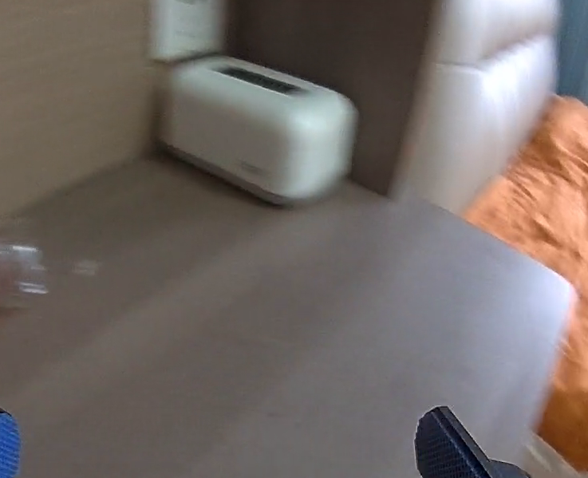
A string stretched from point <179, 316> to the brown tabletop located at <211, 386> would measure 6.2 cm.
From the viewpoint of this photo, point <499, 189> is 103.0 cm away.
Point <255, 322> lies at a distance from point <499, 189> of about 86.8 cm.
